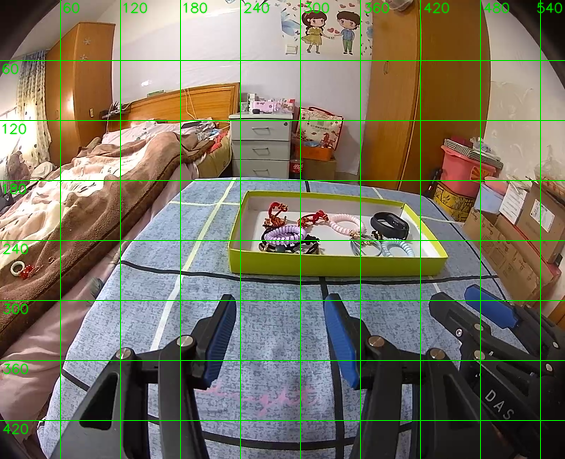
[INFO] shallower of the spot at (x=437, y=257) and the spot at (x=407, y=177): the spot at (x=437, y=257)
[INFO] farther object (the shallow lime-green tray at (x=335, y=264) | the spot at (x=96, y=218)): the spot at (x=96, y=218)
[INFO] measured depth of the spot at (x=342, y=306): 103 mm
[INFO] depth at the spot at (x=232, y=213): 337 mm
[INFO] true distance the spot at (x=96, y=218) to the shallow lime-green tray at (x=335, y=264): 593 mm
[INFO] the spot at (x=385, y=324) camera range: 186 mm
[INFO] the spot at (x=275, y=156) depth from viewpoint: 1326 mm
